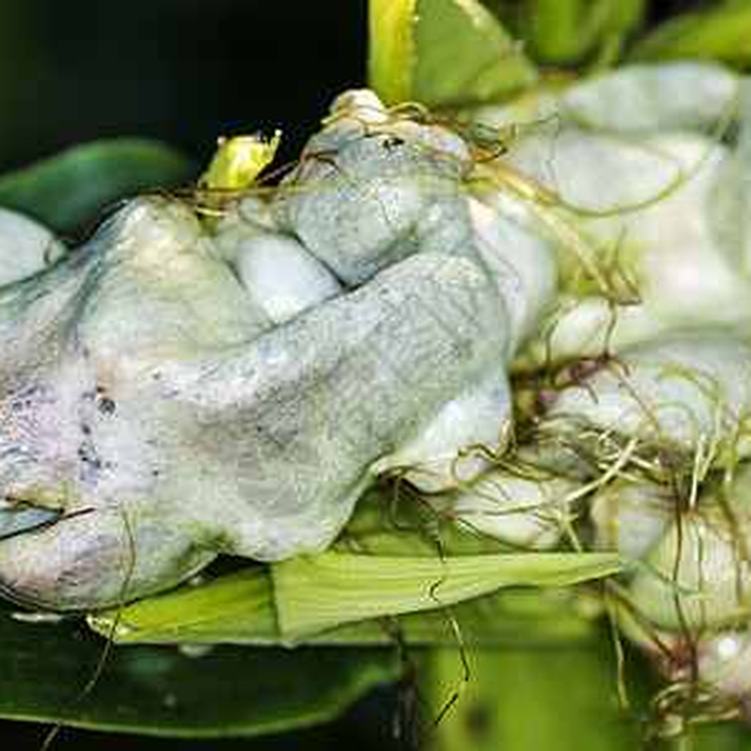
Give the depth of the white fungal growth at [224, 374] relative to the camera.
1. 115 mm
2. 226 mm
2.
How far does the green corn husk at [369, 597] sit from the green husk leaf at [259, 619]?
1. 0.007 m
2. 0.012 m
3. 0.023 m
3.
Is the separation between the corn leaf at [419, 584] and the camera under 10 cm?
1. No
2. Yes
1.
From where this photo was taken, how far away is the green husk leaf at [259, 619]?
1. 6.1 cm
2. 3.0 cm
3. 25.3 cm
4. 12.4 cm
3.
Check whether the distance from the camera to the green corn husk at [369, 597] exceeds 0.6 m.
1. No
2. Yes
1.
